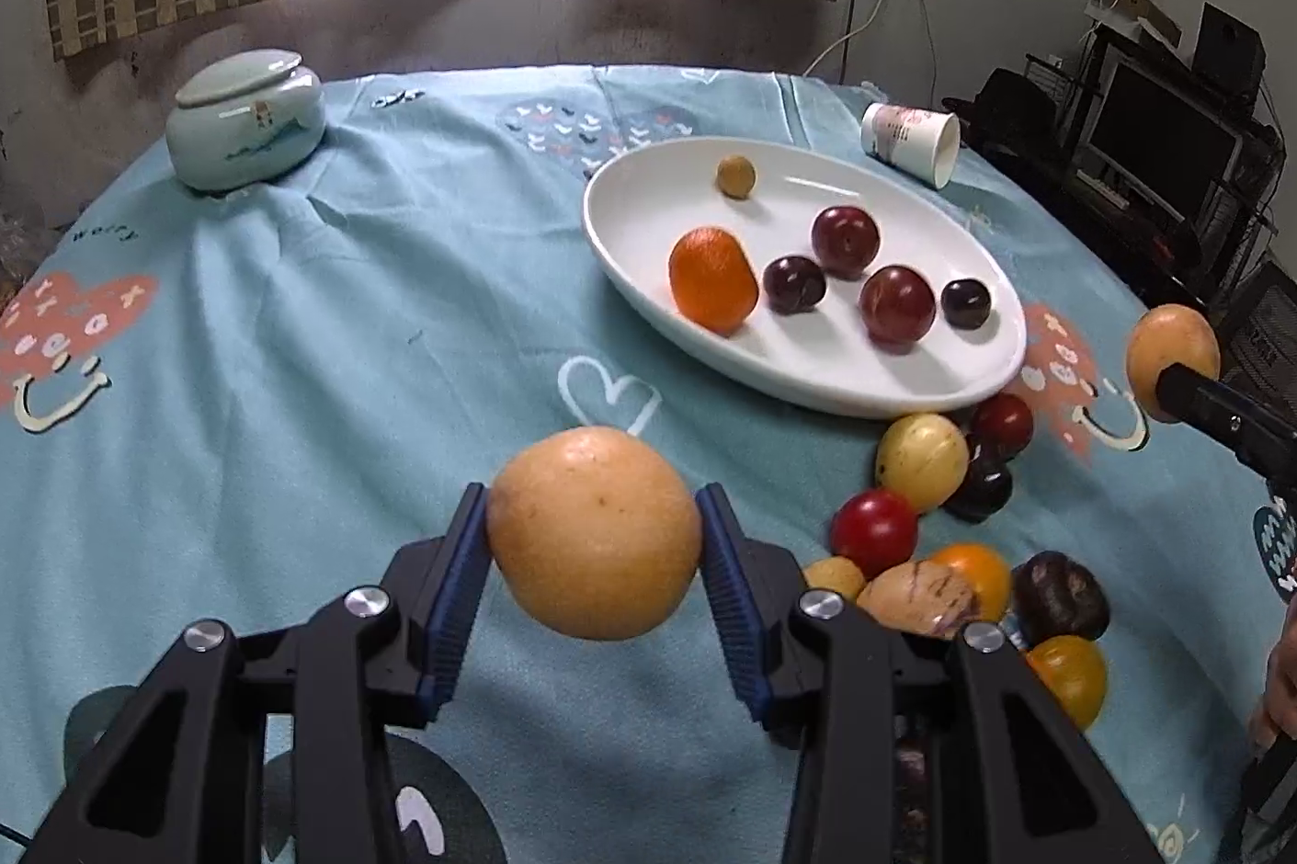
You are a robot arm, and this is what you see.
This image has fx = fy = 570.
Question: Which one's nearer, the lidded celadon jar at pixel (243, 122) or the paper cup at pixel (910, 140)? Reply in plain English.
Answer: The lidded celadon jar is closer to the camera.

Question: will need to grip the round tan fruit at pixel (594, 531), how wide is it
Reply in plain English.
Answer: Looks like 4 centimetres.

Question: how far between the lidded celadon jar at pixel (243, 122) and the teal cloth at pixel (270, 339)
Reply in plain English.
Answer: ~20 centimetres

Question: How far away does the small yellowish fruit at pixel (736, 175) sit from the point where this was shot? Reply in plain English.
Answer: 35 centimetres from the camera.

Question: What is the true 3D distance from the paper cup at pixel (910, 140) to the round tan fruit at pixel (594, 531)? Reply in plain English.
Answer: I get 48 centimetres.

